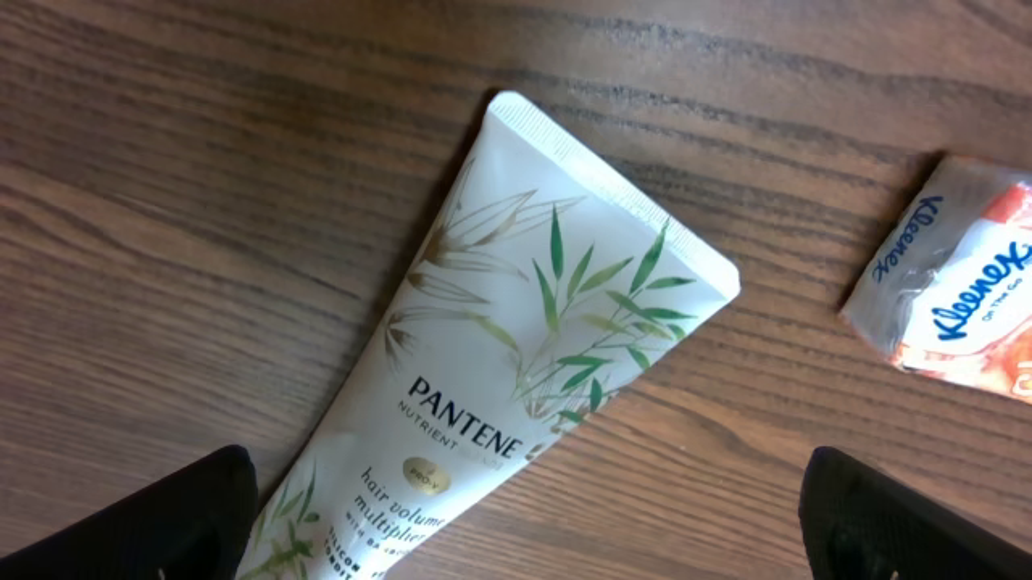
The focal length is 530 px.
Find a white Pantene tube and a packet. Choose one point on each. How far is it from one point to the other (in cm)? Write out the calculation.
White Pantene tube: at (560, 284), depth: about 12.6 cm
Packet: at (937, 308), depth: about 12.8 cm
Offset across the image: about 9.4 cm
Depth offset = 12.8 - 12.6 = 0.2 cm
Distance = sqrt(offset across the image^2 + depth offset^2) = sqrt(9.4^2 + 0.2^2) = 9.4 cm
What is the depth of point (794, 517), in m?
0.089
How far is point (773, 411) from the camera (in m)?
0.174
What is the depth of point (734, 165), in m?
0.136
